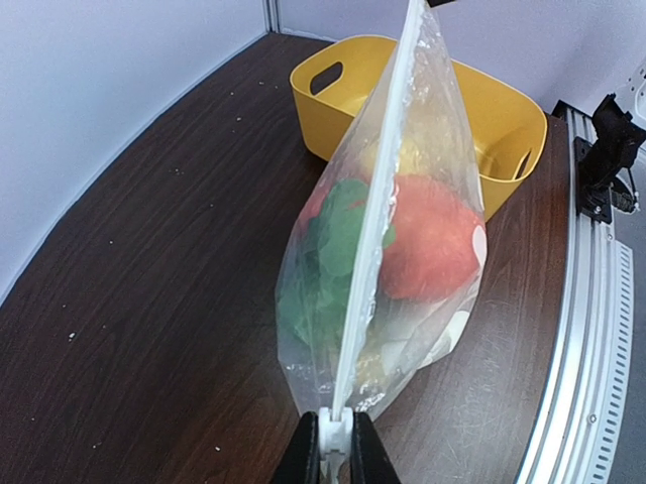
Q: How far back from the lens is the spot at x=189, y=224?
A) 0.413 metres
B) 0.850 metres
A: A) 0.413 metres
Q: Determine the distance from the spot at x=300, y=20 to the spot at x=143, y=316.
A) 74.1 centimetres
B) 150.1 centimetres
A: A) 74.1 centimetres
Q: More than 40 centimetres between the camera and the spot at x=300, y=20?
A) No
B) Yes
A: B) Yes
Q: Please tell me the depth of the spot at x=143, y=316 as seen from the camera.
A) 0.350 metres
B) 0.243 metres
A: A) 0.350 metres
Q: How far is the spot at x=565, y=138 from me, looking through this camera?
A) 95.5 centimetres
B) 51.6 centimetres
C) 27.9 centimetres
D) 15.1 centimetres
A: B) 51.6 centimetres
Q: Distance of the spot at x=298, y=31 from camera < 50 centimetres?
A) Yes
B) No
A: B) No
